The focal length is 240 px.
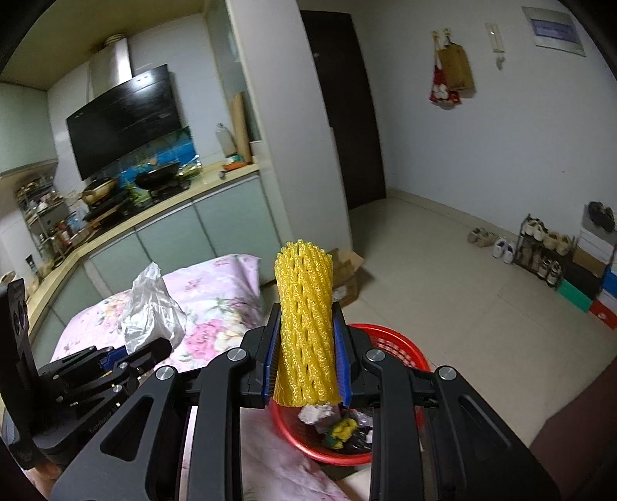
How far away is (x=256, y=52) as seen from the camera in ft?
2.273

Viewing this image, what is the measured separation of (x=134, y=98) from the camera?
0.981 meters

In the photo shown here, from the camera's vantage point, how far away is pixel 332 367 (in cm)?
8.9

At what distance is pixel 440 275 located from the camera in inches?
49.11

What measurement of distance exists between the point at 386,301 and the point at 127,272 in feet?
4.757

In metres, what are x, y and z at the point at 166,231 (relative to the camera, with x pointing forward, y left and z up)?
(1.089, 0.731, 0.117)

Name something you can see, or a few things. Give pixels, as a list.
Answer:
- yellow foam net sleeve (305,328)

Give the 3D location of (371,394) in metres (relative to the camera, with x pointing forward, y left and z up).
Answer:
(0.063, -0.021, -0.044)

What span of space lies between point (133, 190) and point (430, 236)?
220.9cm

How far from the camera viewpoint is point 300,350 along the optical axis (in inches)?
3.68

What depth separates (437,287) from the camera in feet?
3.877

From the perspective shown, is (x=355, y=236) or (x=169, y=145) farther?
(x=355, y=236)

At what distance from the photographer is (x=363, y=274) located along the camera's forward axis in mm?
1431

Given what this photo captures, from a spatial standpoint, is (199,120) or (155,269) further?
(199,120)

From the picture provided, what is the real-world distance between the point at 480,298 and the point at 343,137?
1.694 meters

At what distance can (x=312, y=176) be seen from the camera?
3.422 feet

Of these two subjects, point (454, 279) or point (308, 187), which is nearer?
point (308, 187)

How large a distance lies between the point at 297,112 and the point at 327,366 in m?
1.025
